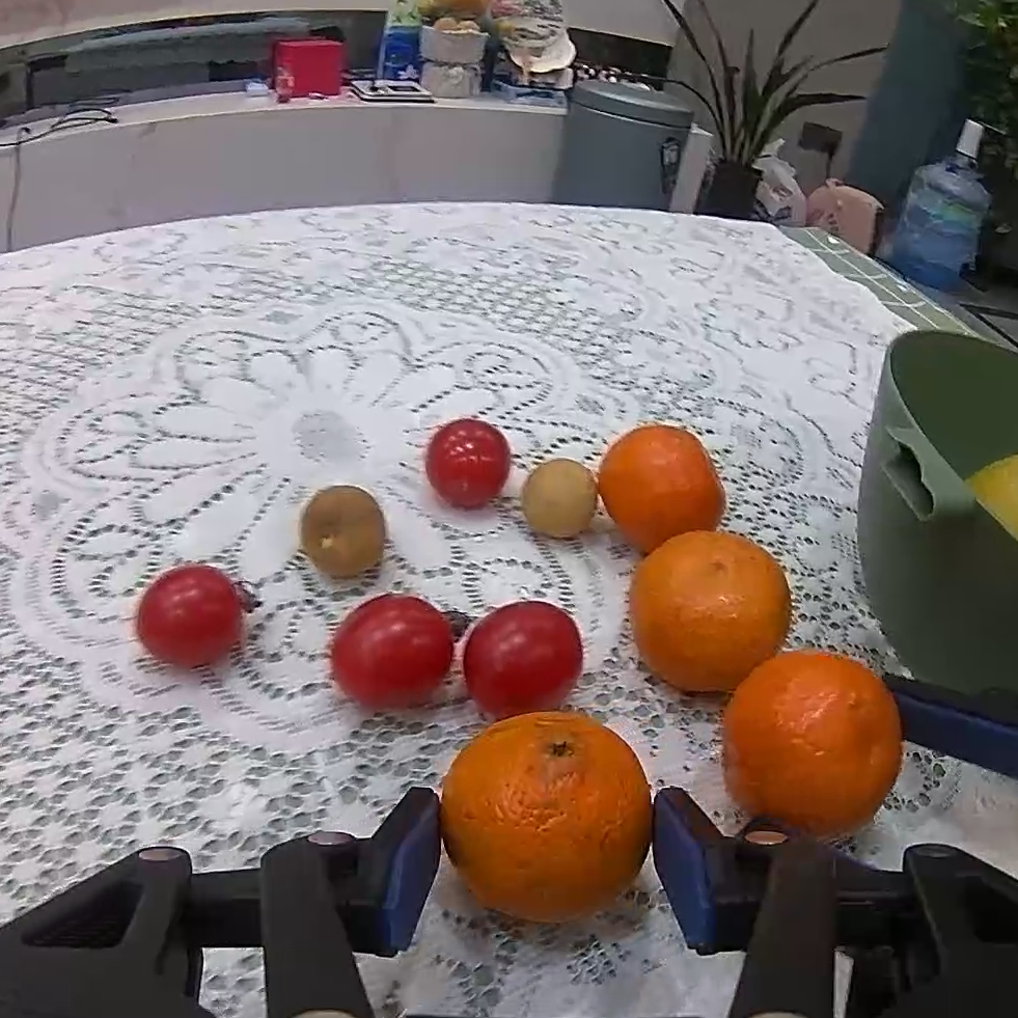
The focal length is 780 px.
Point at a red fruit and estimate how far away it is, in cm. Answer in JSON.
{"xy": [466, 461], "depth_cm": 24.9}
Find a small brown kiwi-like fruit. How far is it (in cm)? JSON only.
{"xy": [345, 531], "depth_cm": 21.8}
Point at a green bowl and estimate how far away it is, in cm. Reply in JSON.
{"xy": [973, 610], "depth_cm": 19.1}
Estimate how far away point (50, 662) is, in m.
0.19
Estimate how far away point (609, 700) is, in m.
0.22
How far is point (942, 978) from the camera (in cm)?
6.2
